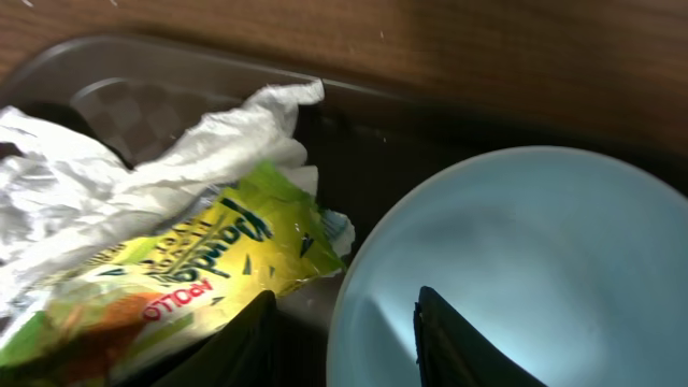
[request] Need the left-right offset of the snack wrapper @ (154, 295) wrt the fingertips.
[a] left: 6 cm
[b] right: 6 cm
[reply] a
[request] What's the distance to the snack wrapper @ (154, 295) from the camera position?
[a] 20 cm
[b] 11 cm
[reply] b
